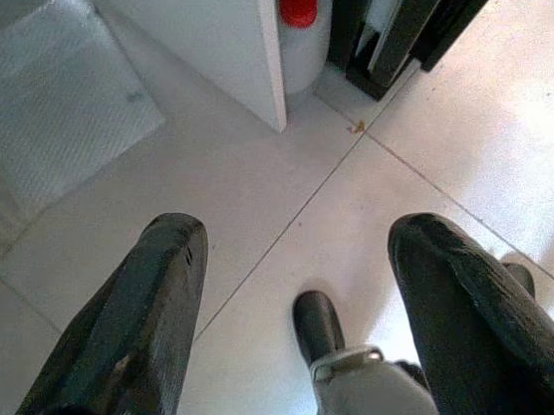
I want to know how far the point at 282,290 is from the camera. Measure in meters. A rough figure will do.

I'd estimate 0.64 m.

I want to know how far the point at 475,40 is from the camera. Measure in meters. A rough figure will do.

I'd estimate 0.66 m.

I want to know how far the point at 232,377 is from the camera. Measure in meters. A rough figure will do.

I'd estimate 0.64 m.

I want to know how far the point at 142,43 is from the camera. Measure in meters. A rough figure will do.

I'd estimate 0.68 m.

